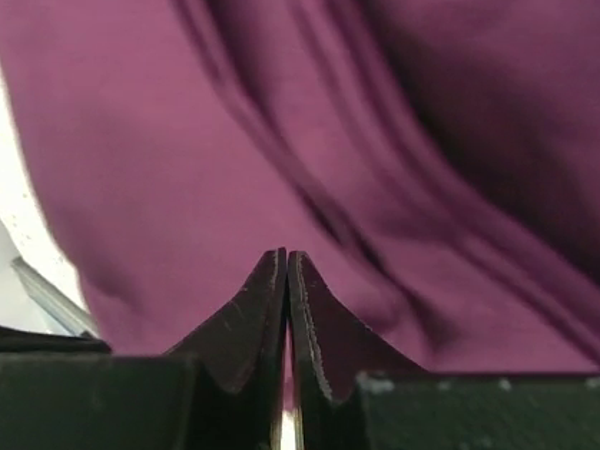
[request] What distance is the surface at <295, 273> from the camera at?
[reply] about 12.1 cm
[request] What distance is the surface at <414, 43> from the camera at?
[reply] about 16.9 cm
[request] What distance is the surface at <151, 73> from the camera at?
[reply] about 19.4 cm
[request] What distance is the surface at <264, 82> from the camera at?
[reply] about 16.3 cm
